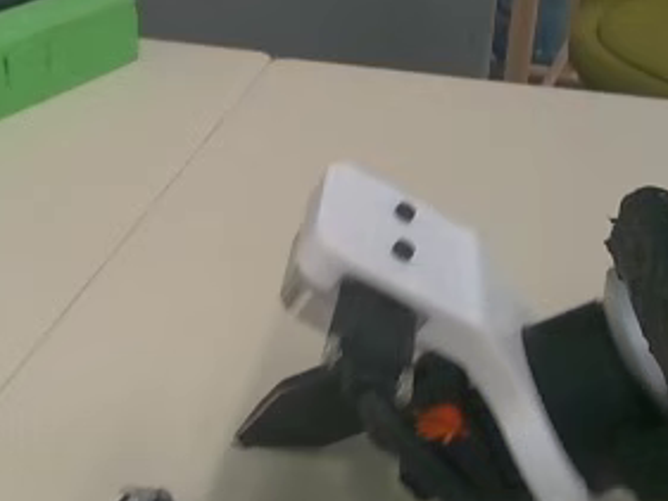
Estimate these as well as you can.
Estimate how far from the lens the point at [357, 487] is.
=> 13.2 in
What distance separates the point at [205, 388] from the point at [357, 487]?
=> 3.0 in
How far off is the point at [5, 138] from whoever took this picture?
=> 22.2 in
